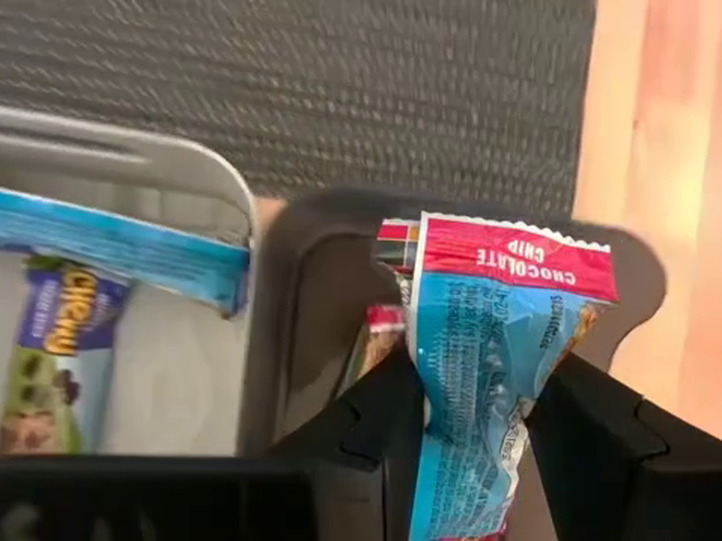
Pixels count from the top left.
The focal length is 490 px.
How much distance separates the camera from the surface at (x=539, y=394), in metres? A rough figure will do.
0.08 m

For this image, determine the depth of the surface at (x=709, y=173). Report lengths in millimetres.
263 mm

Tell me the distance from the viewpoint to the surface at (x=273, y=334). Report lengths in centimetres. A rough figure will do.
23 cm

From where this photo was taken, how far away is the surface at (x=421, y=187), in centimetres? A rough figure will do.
24 cm

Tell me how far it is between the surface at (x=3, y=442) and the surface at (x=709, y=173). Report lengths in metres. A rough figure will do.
0.37 m

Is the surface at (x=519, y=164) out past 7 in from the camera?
yes

